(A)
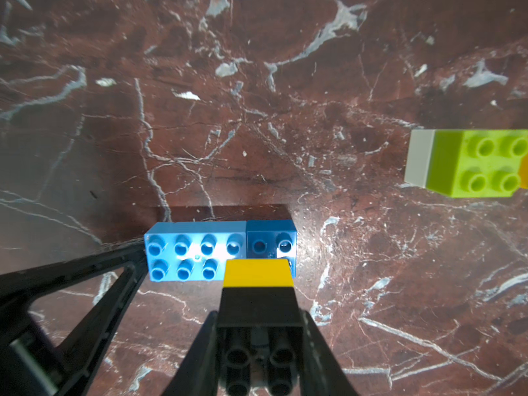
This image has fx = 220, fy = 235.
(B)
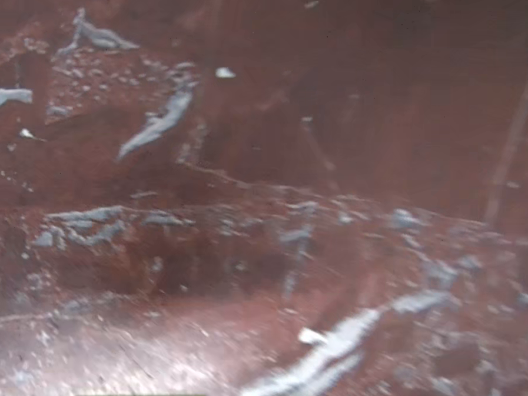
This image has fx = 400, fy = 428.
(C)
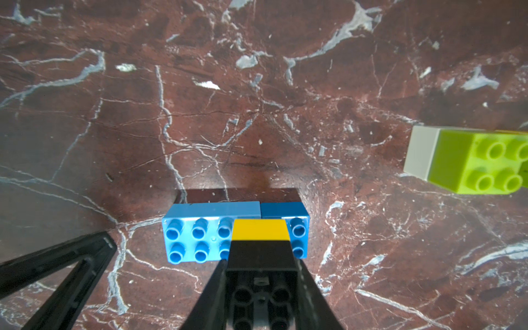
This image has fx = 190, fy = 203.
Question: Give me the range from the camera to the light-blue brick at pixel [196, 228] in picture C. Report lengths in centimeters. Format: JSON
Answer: {"result_cm": 11.8}

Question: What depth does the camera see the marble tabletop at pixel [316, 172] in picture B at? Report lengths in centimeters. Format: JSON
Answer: {"result_cm": 16.5}

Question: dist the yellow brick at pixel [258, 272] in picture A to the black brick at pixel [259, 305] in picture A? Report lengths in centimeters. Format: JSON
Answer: {"result_cm": 1.8}

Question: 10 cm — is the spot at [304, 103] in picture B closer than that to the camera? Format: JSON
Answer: {"result": false}

